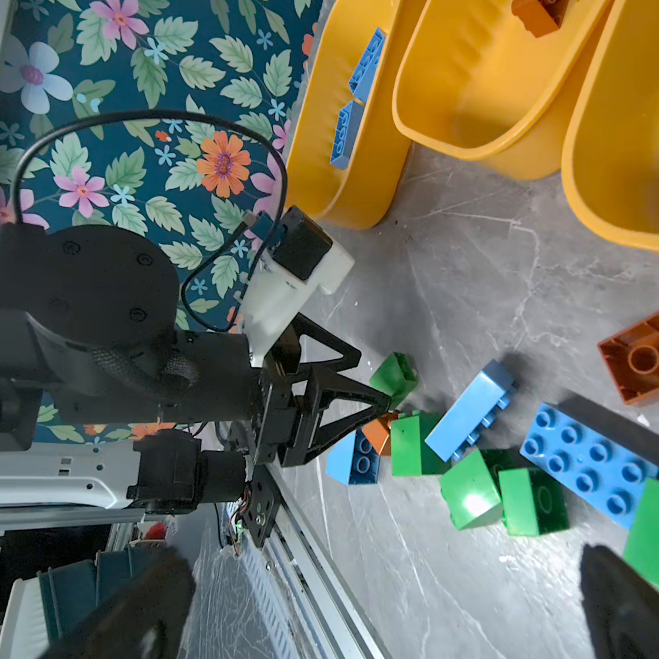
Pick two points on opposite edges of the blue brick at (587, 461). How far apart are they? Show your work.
Physical span ≈ 3.0 cm
Opposite edges: (571, 490), (603, 436)
Span in the image = √((603 − 571)² + (490 − 436)²) = 63 px
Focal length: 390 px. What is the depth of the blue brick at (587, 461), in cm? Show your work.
Depth = focal length × physical span / span in the image = 390 × 3.0 / 63 = 18.6 cm
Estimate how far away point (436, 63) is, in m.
0.319
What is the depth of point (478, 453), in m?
0.237
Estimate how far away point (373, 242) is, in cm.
42.1
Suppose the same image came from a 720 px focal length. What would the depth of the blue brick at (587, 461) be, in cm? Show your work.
Depth = focal length × physical span / span in the image = 720 × 3.0 / 63 = 34.3 cm
